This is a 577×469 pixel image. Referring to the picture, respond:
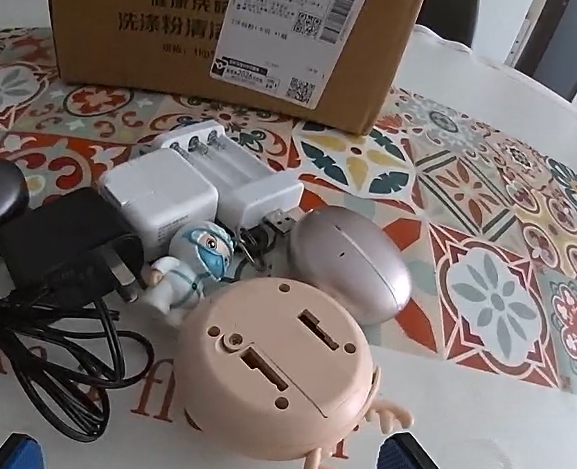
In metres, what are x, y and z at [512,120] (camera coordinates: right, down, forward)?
(0.273, -0.146, 0.454)

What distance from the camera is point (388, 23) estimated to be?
0.236m

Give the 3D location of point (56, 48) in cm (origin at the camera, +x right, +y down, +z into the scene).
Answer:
(-15.7, -14.4, 25.7)

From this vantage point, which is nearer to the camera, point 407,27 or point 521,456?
point 521,456

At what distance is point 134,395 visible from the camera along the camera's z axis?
14.7cm

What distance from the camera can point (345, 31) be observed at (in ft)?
0.796

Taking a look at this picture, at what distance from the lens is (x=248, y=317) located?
0.145 meters

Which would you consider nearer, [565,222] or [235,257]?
[235,257]

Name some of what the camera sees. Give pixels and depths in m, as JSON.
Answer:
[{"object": "round toy", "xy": [273, 368], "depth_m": 0.132}]

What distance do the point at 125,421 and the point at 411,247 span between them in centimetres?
17.9

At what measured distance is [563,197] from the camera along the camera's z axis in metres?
0.366

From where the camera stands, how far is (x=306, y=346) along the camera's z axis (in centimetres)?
14.0

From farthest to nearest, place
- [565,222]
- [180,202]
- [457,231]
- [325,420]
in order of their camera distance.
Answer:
[565,222]
[457,231]
[180,202]
[325,420]

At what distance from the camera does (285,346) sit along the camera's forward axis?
0.456 ft

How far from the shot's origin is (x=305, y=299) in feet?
0.513

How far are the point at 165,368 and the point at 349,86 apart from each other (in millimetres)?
210

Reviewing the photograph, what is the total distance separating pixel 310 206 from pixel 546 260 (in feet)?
0.618

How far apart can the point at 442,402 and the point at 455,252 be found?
0.102 meters
